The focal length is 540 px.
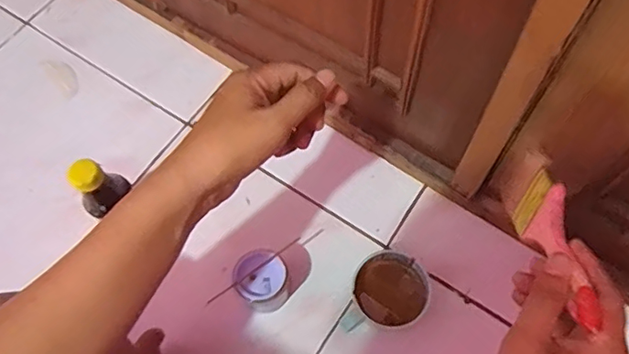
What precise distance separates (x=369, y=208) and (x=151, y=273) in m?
0.33

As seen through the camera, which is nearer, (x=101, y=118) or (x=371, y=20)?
(x=371, y=20)

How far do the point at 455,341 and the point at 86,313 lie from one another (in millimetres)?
382

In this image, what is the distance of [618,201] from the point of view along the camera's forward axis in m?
0.48

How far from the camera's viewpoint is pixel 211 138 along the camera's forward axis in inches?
14.26

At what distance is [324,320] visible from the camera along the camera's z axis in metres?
0.60

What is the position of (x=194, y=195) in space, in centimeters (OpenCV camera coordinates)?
(-8.0, 1.2, 36.6)

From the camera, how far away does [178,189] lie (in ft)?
1.18

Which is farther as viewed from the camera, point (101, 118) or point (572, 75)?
point (101, 118)

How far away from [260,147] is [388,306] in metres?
0.26

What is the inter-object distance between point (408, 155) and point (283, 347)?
0.26 meters

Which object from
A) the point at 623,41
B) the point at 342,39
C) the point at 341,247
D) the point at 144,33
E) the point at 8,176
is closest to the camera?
the point at 623,41

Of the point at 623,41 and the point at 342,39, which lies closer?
the point at 623,41

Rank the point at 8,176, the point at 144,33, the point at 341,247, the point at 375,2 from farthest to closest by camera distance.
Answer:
the point at 144,33, the point at 8,176, the point at 341,247, the point at 375,2

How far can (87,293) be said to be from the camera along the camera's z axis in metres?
0.36

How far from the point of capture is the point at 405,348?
0.58m

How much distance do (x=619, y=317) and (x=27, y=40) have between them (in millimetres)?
798

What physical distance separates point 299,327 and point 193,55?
16.00 inches

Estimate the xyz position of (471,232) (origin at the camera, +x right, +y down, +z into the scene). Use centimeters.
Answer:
(18.1, 6.4, 62.1)

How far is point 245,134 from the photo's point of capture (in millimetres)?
366

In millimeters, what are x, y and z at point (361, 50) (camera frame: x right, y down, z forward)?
(46, -123, 524)

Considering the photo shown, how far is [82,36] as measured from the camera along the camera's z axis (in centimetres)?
81.9

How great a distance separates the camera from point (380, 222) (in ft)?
2.11
